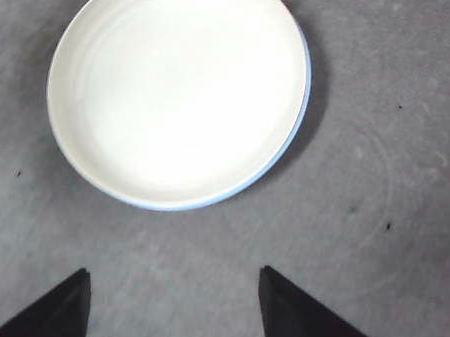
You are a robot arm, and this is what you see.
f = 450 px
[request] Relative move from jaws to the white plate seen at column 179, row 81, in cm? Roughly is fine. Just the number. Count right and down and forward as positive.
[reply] (1, -1, 27)
